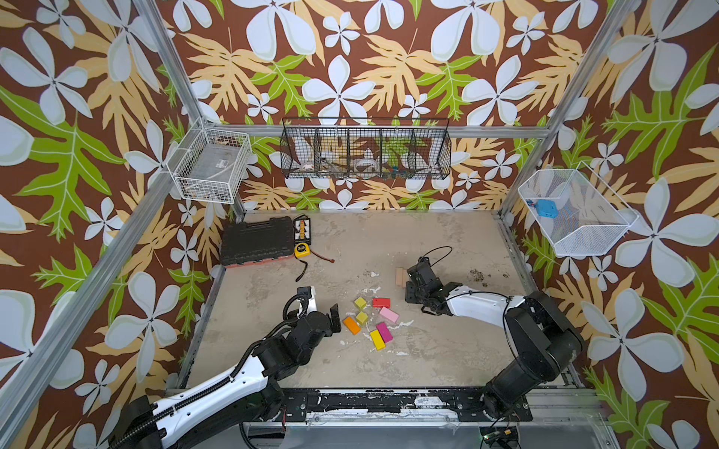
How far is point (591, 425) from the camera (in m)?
0.727
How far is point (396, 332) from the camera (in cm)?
89.1
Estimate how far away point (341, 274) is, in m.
1.033
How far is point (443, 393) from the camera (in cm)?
78.1
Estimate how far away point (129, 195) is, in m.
0.651
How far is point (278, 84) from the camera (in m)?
0.846
